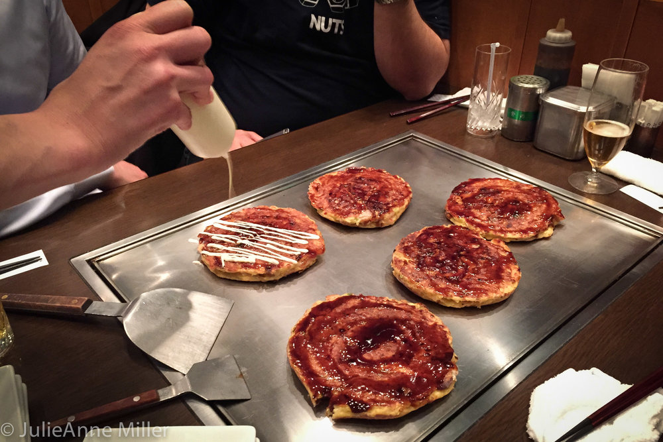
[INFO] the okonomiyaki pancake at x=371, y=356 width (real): 6.9 inches
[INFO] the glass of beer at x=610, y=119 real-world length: 7.3 inches
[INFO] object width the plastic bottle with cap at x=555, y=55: 2.1 inches
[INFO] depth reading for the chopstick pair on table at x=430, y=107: 45.7 inches
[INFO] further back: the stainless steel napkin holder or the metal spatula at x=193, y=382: the stainless steel napkin holder
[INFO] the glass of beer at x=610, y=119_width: 2.6 inches
